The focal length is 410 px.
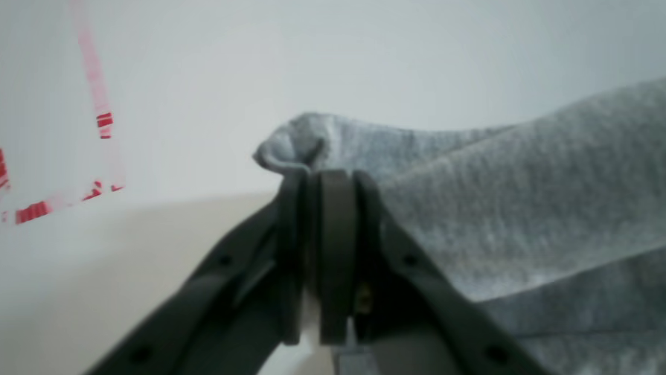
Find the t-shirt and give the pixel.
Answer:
(585,195)

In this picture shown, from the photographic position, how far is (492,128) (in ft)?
0.584

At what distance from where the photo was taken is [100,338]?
206 mm

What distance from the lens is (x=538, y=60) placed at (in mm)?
180

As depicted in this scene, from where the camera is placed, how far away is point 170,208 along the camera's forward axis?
0.681ft

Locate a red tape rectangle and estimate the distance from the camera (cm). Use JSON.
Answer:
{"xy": [37, 101], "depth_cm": 23.6}

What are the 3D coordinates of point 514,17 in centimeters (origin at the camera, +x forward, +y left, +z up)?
(18.5, -7.9, 7.4)

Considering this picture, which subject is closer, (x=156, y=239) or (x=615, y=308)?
(x=615, y=308)

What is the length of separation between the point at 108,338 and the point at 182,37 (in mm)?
164

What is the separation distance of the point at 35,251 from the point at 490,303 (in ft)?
0.785

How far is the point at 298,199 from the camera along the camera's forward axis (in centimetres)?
10.0

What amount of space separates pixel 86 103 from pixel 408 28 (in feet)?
0.585

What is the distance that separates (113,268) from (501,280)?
19.0cm

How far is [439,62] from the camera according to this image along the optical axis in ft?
0.620

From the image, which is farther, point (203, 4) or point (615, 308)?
point (203, 4)

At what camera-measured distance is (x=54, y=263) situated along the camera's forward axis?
0.218m

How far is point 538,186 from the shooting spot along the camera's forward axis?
0.145 meters

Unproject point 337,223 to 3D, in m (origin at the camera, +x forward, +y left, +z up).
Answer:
(0.093, -0.001, -0.008)
